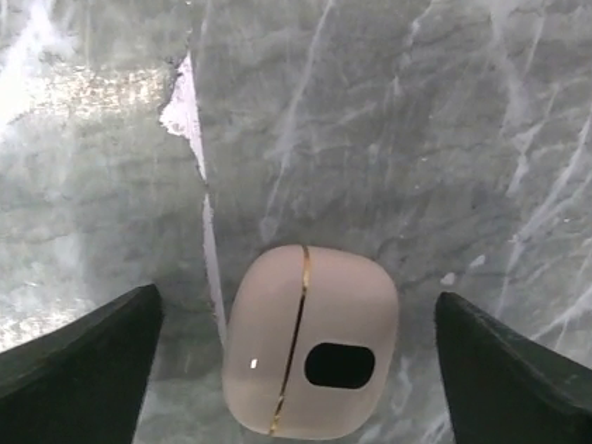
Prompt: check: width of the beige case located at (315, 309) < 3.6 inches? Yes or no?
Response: Yes

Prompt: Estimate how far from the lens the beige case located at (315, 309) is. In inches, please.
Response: The depth is 5.4 inches.

